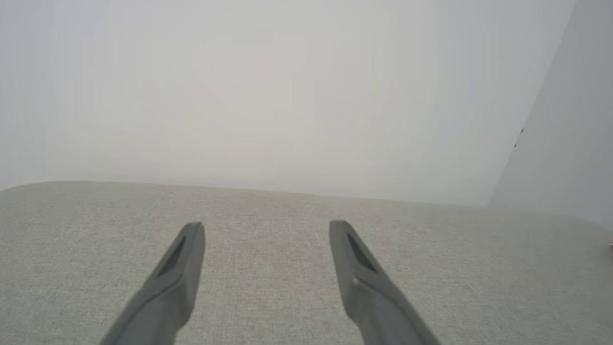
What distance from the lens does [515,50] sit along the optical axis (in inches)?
27.47

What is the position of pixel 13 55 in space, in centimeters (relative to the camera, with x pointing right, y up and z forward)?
(-50.6, 20.5, 48.6)

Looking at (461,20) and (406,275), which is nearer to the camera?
(406,275)

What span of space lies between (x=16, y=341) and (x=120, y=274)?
0.093m

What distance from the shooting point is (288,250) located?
1.178ft

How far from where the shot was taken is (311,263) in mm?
342

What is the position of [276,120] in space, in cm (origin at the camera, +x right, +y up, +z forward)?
(-6.1, 10.6, 63.7)

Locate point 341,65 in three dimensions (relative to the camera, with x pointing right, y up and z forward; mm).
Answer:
(67, 207, 625)

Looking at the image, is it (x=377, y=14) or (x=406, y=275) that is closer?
(x=406, y=275)

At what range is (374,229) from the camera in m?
0.436

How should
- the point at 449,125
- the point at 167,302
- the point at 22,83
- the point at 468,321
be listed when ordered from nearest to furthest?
the point at 167,302, the point at 468,321, the point at 22,83, the point at 449,125

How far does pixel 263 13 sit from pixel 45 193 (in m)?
0.457

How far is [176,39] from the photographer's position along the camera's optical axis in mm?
539

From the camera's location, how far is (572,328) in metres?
0.322

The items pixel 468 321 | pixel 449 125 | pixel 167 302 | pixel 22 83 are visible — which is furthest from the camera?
pixel 449 125

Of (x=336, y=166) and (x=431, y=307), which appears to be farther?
(x=336, y=166)

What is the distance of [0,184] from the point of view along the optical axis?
552 mm

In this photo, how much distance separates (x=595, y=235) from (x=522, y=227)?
121 millimetres

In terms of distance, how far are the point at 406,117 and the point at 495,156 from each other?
0.870 ft

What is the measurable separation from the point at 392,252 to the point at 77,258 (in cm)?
35.0

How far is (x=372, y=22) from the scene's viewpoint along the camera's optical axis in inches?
23.93

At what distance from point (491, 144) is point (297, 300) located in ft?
2.225

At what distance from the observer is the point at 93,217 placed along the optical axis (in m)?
0.373
